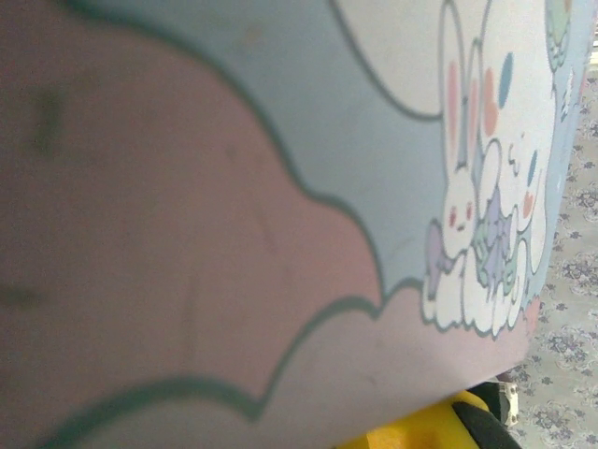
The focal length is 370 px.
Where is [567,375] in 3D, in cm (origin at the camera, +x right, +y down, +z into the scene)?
(40.0, 22.8, 54.9)

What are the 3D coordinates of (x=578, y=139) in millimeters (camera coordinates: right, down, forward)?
(452, -140, 595)

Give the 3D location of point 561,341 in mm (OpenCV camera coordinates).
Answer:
(398, 180, 560)

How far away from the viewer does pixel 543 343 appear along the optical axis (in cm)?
57.0

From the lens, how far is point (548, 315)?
0.573 m

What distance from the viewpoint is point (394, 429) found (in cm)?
5.9

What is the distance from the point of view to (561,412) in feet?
1.785

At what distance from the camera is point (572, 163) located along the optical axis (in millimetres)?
594

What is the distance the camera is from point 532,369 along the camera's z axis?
1.872ft

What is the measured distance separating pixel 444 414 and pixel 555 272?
2.117ft

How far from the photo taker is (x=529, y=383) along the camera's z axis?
0.569 metres

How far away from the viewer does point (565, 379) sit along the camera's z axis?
54.8 cm

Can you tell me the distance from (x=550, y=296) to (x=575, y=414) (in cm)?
17.1

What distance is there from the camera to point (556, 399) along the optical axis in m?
0.549
